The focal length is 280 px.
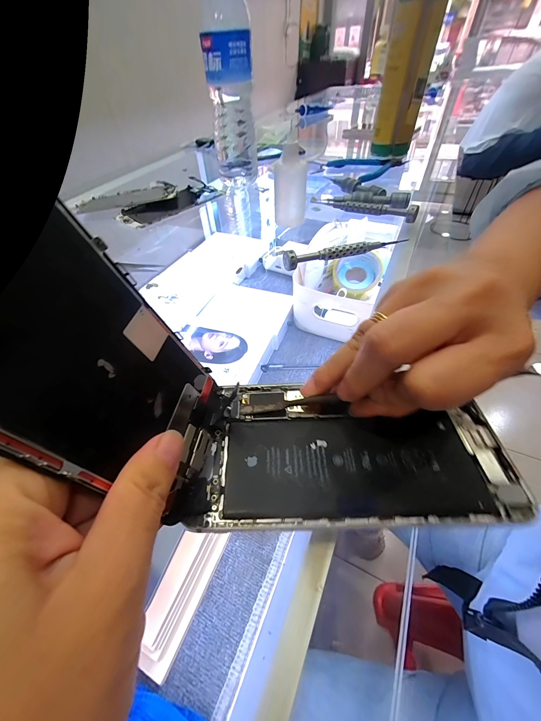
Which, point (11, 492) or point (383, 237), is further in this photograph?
point (383, 237)

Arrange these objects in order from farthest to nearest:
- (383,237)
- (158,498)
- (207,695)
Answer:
(383,237) > (207,695) > (158,498)

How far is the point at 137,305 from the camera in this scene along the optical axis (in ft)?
0.39

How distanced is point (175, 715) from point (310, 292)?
52.9cm

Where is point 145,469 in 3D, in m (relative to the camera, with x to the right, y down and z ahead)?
(-0.044, 0.038, 0.098)

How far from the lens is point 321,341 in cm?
58.2

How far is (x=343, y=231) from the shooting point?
64.7cm

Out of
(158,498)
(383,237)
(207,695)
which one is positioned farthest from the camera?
(383,237)

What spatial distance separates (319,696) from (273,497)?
1.425 ft

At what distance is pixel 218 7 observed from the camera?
317 millimetres

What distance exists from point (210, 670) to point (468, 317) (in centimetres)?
39.7

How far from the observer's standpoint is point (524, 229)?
22.6cm

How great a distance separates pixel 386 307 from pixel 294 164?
9.17 inches

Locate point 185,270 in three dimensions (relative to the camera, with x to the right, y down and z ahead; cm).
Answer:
(-21.9, -22.8, 69.5)

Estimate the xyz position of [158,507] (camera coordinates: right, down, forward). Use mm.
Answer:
(-37, 49, 92)

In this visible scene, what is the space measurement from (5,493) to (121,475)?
0.03 meters

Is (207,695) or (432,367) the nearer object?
(432,367)

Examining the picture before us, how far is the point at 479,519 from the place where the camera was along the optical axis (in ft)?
0.40

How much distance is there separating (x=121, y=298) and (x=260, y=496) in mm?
108

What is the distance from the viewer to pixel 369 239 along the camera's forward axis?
0.66 metres

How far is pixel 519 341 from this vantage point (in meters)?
0.11

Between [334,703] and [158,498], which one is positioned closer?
[158,498]

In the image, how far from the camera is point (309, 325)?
56.8 centimetres
